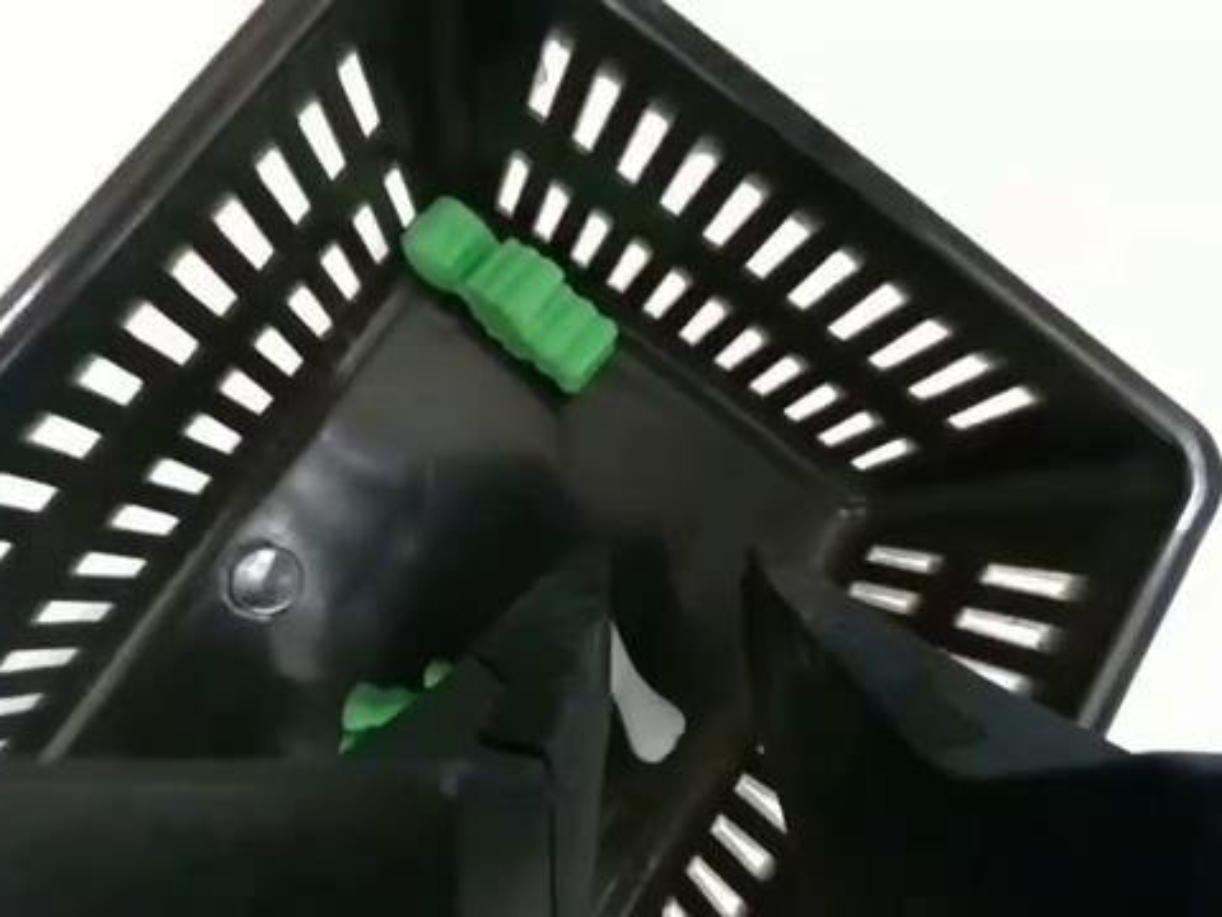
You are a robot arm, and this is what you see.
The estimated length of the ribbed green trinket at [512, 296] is 1.4 inches.
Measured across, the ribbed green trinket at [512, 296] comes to 0.5 inches.
